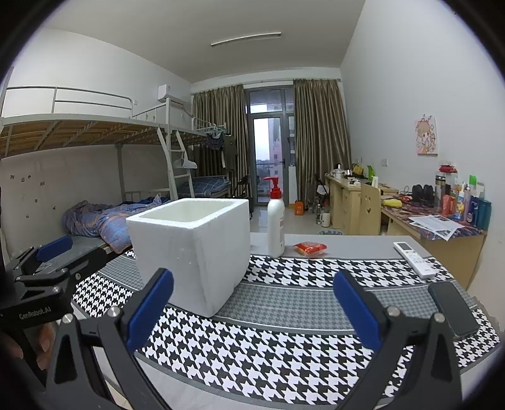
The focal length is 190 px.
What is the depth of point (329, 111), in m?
3.32
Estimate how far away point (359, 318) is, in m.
0.07
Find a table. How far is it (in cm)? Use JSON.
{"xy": [283, 356], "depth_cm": 20.4}
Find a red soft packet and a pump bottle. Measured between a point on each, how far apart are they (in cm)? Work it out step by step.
Red soft packet: pixel (310, 248), depth ≈ 46.9 cm
Pump bottle: pixel (275, 221), depth ≈ 45.7 cm
Difference in the image plane ≈ 11.5 cm
Depth difference = 46.9 − 45.7 = 1.2 cm
Distance = √(difference in the image plane² + depth difference²) = √(11.5² + 1.2²) = 11.6 cm
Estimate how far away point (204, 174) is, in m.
4.24
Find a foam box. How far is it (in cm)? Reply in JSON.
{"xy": [192, 249], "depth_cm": 24.3}
